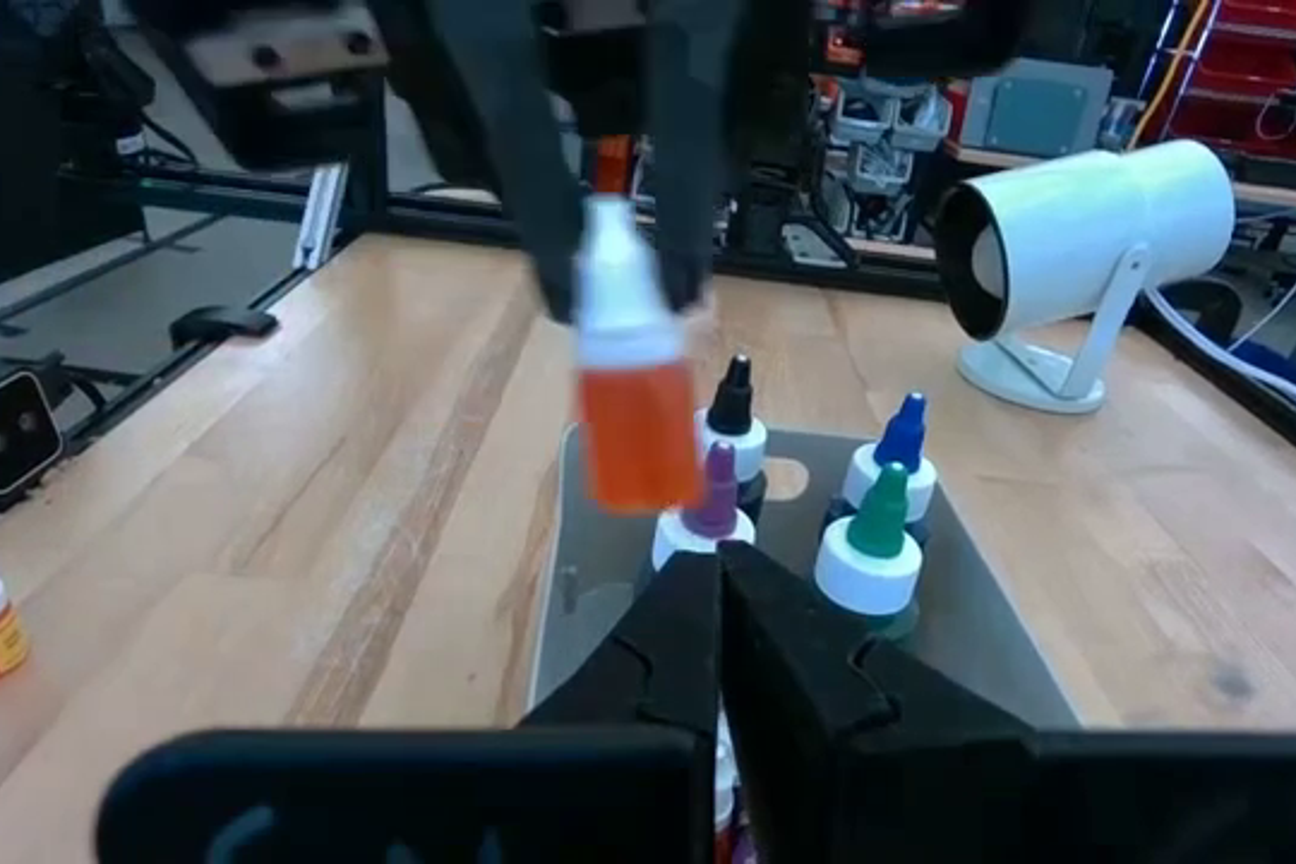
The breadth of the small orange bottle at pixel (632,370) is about 1.6cm.
